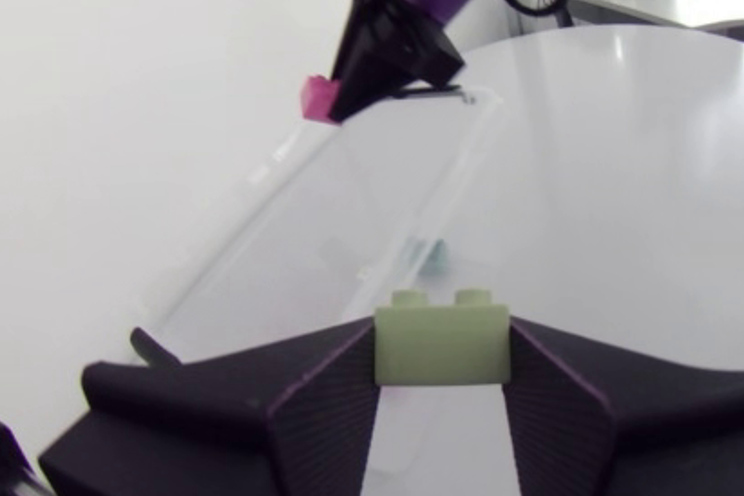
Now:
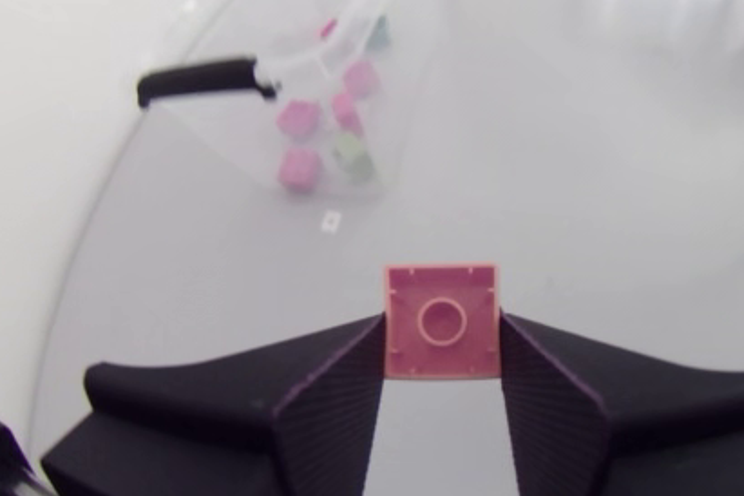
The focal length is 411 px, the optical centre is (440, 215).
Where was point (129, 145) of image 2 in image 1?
[177, 306]
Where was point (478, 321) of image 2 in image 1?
moved
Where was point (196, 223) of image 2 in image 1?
hidden
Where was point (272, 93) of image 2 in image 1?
hidden
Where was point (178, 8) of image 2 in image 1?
[244, 170]
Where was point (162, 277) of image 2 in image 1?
hidden
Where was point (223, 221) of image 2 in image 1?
hidden
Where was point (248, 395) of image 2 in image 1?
on the gripper
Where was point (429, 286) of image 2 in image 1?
moved
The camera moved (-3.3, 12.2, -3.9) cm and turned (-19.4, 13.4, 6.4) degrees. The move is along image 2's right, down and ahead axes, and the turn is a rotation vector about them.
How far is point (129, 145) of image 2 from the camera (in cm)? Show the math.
In image 1: (177, 306)
Lens distortion: too large to triangulate
Depth by eye ≈ 45.1 cm
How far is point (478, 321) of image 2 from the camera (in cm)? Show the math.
In image 1: it moved, so can't triangulate
Depth by eye ≈ 10.4 cm
